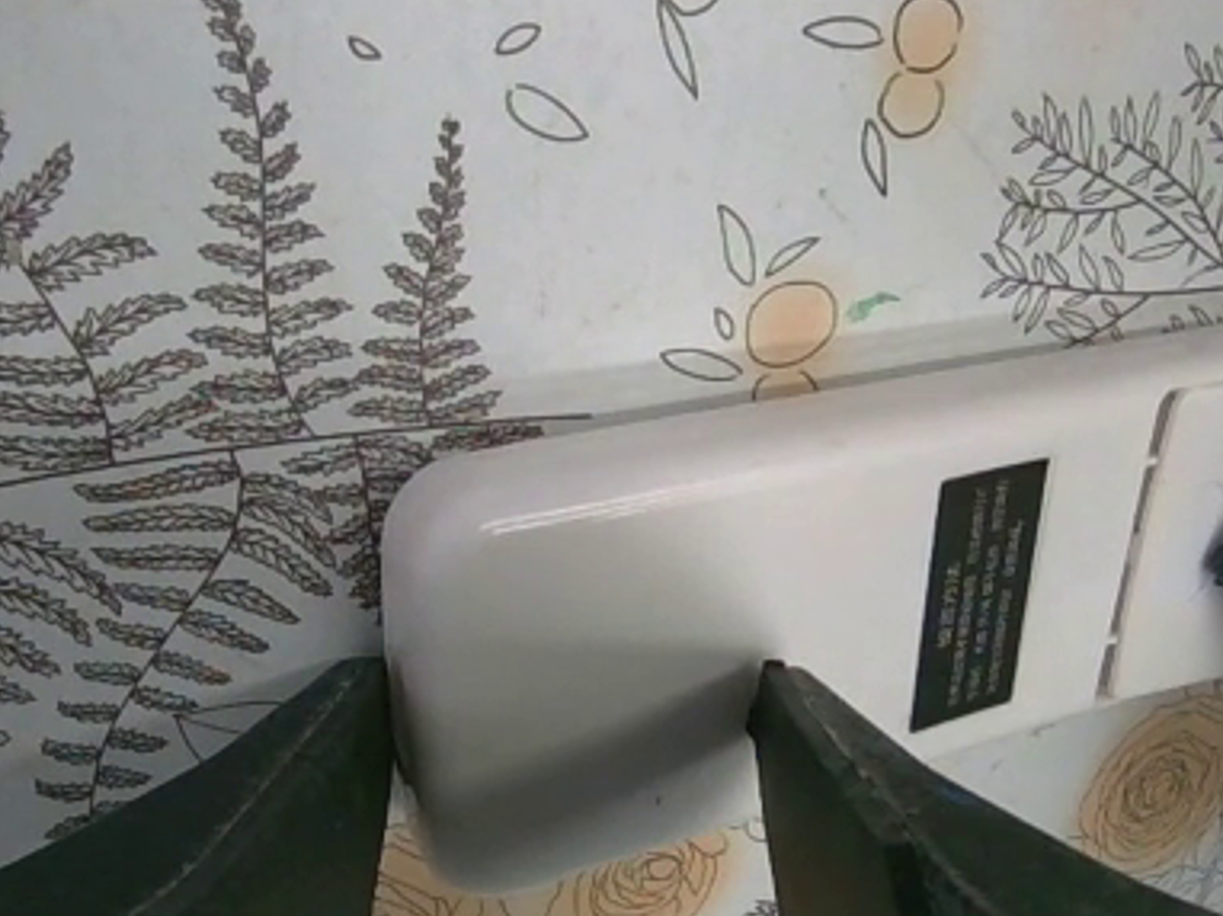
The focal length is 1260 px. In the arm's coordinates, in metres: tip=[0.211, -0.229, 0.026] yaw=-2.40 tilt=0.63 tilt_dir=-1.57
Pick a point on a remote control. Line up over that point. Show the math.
Remote control: pixel (705, 578)
Spot straight below the gripper: (571, 691)
Gap right in the picture ≈ 0.013 m
Gap up in the picture ≈ 0.017 m
Picture right, in the arm's axes = (cos(yaw), sin(yaw)) = (cos(-2.40), sin(-2.40)) = (-0.737, -0.675)
Picture up, in the arm's axes = (-sin(yaw), cos(yaw)) = (0.675, -0.737)
Move = gap right × picture right + gap up × picture up = 0.013 × (-0.737, -0.675) + 0.017 × (0.675, -0.737) = (0.002, -0.021) m
Goal = tip + move = (0.211, -0.229) + (0.002, -0.021) = (0.213, -0.250) m
Distance to move = √(0.002² + (-0.021)²) = 0.021 m
Lined up already (within 0.02 m)? 0.021 ≥ 0.02, so no
